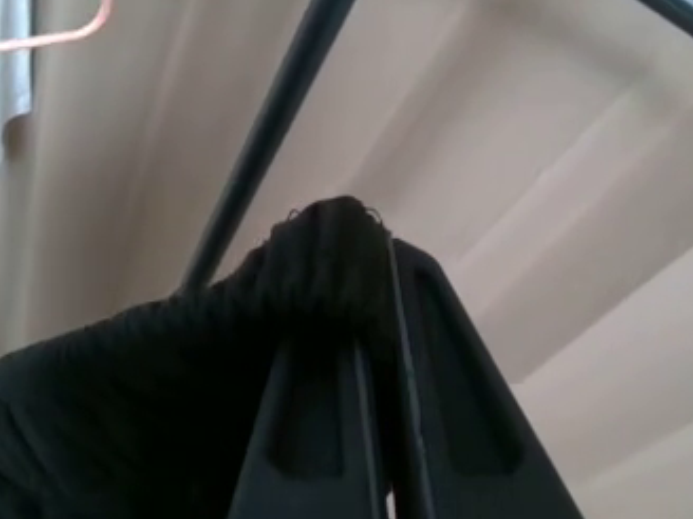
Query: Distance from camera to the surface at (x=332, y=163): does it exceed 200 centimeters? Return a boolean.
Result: false
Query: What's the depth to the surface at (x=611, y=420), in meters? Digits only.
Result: 0.829
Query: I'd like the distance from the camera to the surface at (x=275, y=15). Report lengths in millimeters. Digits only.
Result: 571
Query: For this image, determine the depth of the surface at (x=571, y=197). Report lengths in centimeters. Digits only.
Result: 63.6
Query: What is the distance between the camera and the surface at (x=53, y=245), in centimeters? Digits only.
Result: 85.2
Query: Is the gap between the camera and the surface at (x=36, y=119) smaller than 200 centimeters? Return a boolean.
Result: true
